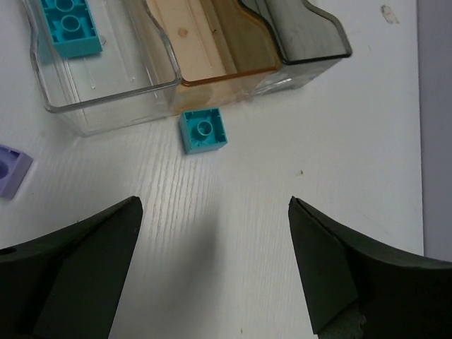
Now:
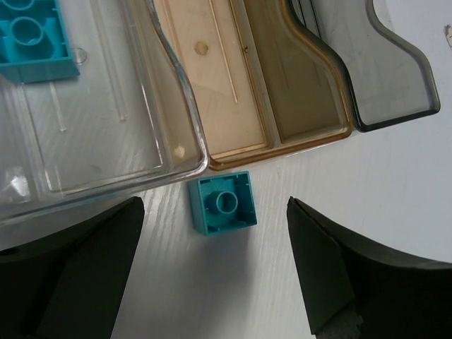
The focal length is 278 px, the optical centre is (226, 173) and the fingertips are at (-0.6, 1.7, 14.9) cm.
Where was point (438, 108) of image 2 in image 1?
[350, 52]
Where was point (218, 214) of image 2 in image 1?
[199, 136]
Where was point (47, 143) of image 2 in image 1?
[84, 95]
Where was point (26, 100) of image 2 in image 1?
[70, 69]
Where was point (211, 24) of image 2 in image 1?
[188, 16]
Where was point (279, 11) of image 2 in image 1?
[231, 0]
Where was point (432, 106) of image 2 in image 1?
[346, 52]
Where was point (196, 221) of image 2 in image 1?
[186, 147]
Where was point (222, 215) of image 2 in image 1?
[202, 136]
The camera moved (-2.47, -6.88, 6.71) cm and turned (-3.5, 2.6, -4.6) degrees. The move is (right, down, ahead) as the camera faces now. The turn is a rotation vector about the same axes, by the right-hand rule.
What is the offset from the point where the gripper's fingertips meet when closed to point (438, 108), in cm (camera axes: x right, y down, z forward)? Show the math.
Same point in image 1: (350, 52)
Lens distortion: small
Corrected for the turn = (350, 52) rotated by (3.5, -2.6, 4.6) degrees = (348, 44)
Parallax in x = 348 − 438 = -90 px
Pixels from centre = 348 − 226 = 122 px
Depth = (focal length × move right − pixels from centre × move ahead) ÷ parallax = (278 × (-2.47) − 122 × 6.71) ÷ (-90) = (-686.66 − 818.62) ÷ (-90) = -1505.28 ÷ (-90) = 16.7 cm
Right of the camera ≈ 13.0 cm
Down from the camera ≈ -4.0 cm
Offset = (right, down, depth) − fingertips = (13.0, -4.0, 16.7) − (-0.6, 1.7, 14.9) = (13.6, -5.7, 1.8) cm
Is that point where the fingertips would close? no
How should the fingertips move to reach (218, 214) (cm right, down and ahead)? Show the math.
Same point in image 1: (199, 136)
Lens distortion: small
Corrected for the turn = (199, 136) rotated by (3.5, -2.6, 4.6) degrees = (190, 116)
Parallax in y = 116 − 214 = -98 px
Pixels from centre = 116 − 173 = -57 px
Depth = (focal length × move down − pixels from centre × move ahead) ÷ parallax = (278 × (-6.88) − (-57) × 6.71) ÷ (-98) = (-1912.64 − (-382.47)) ÷ (-98) = -1530.17 ÷ (-98) = 15.6 cm
Right of the camera = (x − centre x) × depth ÷ focal length = (218 − 226) × 15.6 ÷ 278 = -0.4 cm
Down from the camera = (y − centre y) × depth ÷ focal length = (214 − 173) × 15.6 ÷ 278 = 2.3 cm
Offset = (right, down, depth) − fingertips = (-0.4, 2.3, 15.6) − (-0.6, 1.7, 14.9) = (0.2, 0.6, 0.7) cm
Is that point where the fingertips would close? yes
